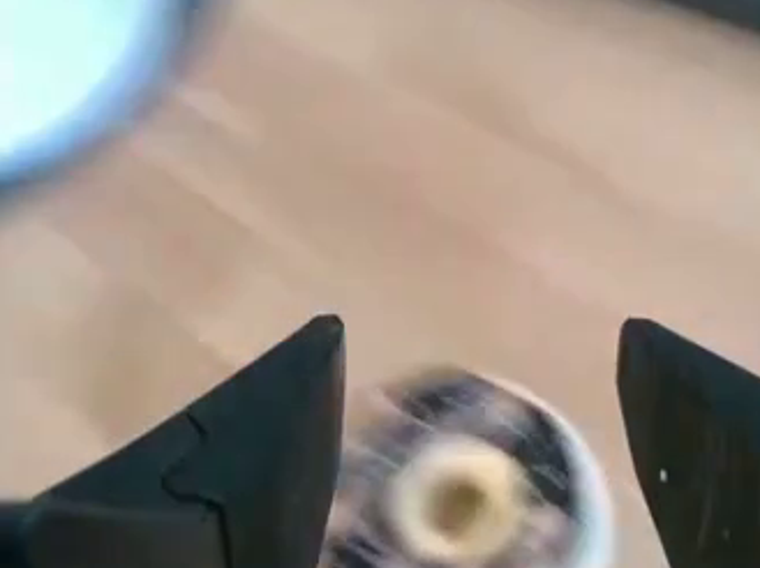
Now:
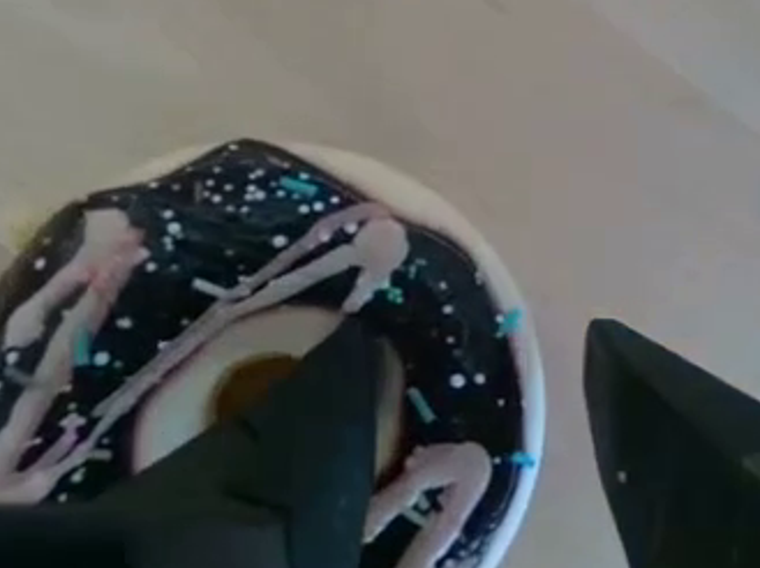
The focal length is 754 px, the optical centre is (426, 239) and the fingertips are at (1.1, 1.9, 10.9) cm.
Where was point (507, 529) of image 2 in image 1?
[585, 555]
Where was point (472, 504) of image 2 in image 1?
[557, 538]
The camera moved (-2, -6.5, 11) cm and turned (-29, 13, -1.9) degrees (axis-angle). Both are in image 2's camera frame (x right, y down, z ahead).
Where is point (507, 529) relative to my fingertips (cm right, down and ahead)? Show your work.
Same point in image 1: (585, 555)
Lens distortion: small
Corrected for the turn = (585, 555) rotated by (29, -13, 1.9) degrees = (400, 155)
Disparity in y = 155 - 529 = -374 px
Pixels from centre = 155 - 239 = -84 px
Depth = (focal length · move down - pixels from centre · move ahead) / disparity = (754 · (-6.5) - (-84) · 11) / (-374) = (-4901 - (-924)) / (-374) = -3977 / (-374) = 10.6 cm
Right of the camera = (x - centre x) · depth / focal length = (507 - 426) · 10.6 / 754 = 1.1 cm
Down from the camera = (y - centre y) · depth / focal length = (529 - 239) · 10.6 / 754 = 4.1 cm
Offset = (right, down, depth) - fingertips = (1.1, 4.1, 10.6) - (1.1, 1.9, 10.9) = (0.0, 2.2, -0.3) cm
Between the fingers? no
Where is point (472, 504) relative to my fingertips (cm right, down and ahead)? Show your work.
Same point in image 1: (557, 538)
Lens distortion: small
Corrected for the turn = (557, 538) rotated by (29, -13, 1.9) degrees = (375, 140)
Disparity in y = 140 - 504 = -364 px
Pixels from centre = 140 - 239 = -99 px
Depth = (focal length · move down - pixels from centre · move ahead) / disparity = (754 · (-6.5) - (-99) · 11) / (-364) = (-4901 - (-1089)) / (-364) = -3812 / (-364) = 10.5 cm
Right of the camera = (x - centre x) · depth / focal length = (472 - 426) · 10.5 / 754 = 0.6 cm
Down from the camera = (y - centre y) · depth / focal length = (504 - 239) · 10.5 / 754 = 3.7 cm
Offset = (right, down, depth) - fingertips = (0.6, 3.7, 10.5) - (1.1, 1.9, 10.9) = (-0.5, 1.8, -0.4) cm
Between the fingers? maybe
